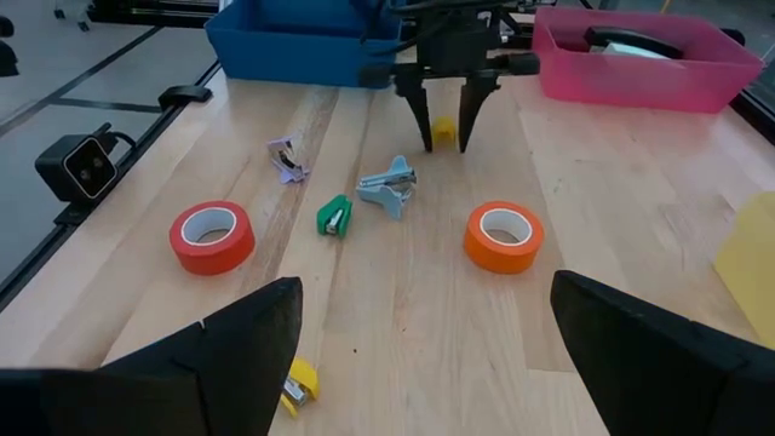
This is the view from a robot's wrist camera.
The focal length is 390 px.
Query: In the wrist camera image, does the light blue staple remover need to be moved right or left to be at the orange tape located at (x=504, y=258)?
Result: right
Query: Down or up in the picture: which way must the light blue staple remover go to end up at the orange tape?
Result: down
